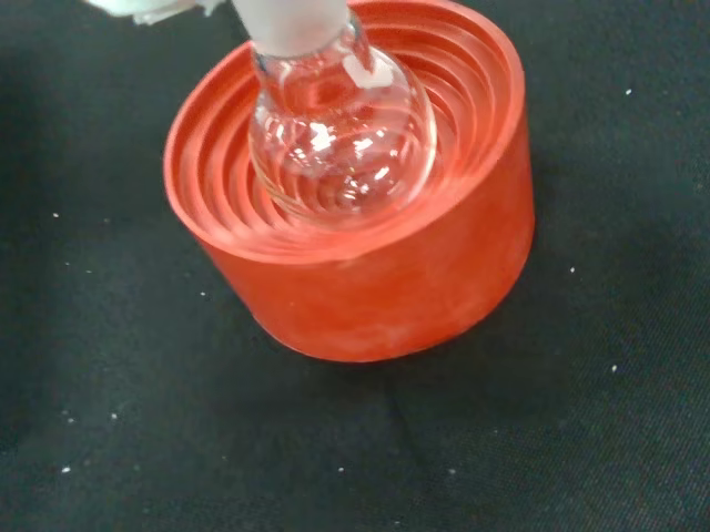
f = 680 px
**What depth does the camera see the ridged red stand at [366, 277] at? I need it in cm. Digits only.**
16

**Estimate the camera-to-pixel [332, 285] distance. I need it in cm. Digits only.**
16

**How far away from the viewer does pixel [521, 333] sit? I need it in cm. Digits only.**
18

